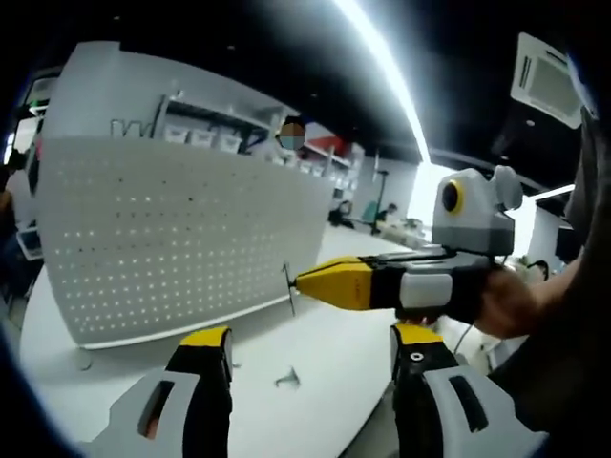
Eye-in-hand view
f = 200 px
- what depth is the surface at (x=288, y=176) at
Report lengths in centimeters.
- 45.5 cm
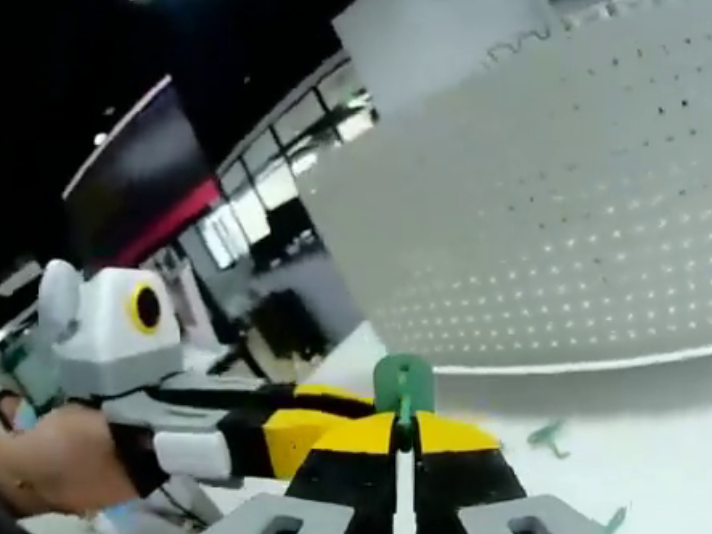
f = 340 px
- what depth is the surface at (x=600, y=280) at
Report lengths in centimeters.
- 28.9 cm
